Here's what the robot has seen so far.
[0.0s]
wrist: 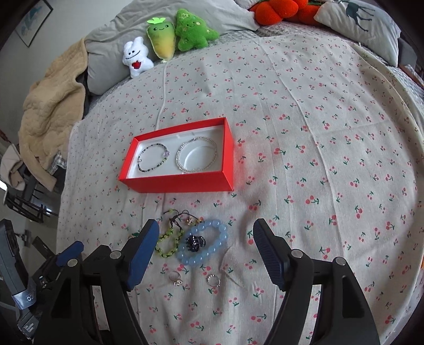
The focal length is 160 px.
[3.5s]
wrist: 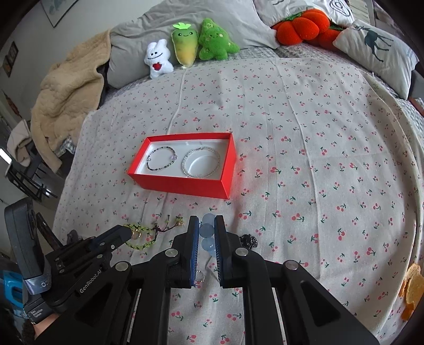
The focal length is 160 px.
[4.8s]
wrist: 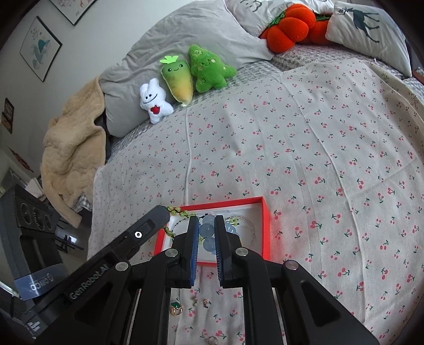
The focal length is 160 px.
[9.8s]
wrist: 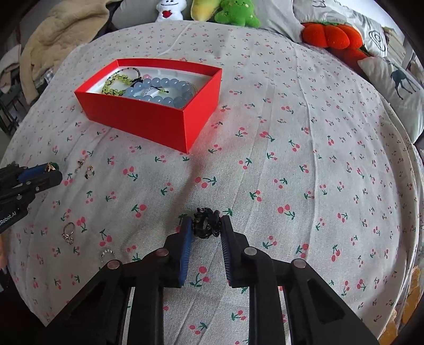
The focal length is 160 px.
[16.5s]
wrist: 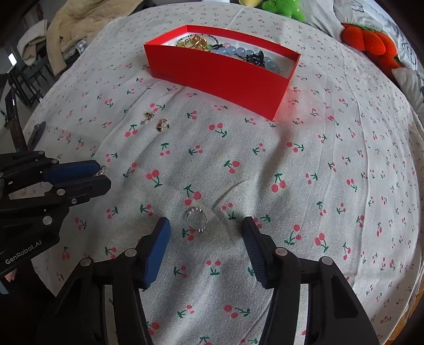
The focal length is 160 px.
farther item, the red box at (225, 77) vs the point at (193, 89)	The point at (193, 89)
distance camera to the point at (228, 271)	10.0 cm
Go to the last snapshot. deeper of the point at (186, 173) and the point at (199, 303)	The point at (186, 173)
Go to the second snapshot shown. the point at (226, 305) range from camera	16.4 cm
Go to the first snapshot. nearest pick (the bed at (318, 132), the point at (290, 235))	The point at (290, 235)
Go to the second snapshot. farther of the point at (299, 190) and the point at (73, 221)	The point at (73, 221)
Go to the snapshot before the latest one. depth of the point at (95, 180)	14.8 cm
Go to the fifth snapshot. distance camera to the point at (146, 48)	14.6 cm
